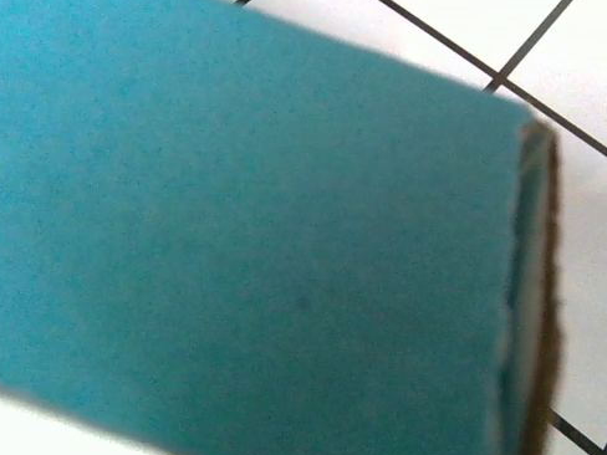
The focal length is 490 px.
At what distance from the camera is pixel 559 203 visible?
6.85 inches

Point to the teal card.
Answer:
(241, 208)

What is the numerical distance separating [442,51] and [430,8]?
23 millimetres

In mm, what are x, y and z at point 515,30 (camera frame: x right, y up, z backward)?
(90, 84, -205)

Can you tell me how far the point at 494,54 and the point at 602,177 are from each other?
6.6 centimetres

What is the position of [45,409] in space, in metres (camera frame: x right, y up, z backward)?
(-0.070, -0.049, -0.134)

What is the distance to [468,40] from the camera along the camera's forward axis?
7.92 inches

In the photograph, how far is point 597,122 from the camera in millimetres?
189

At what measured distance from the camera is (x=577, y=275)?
0.16m

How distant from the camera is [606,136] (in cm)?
18.7

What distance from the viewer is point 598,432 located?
0.471ft

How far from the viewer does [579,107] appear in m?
0.19

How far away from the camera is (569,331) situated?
0.16 metres

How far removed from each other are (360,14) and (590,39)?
0.10 m
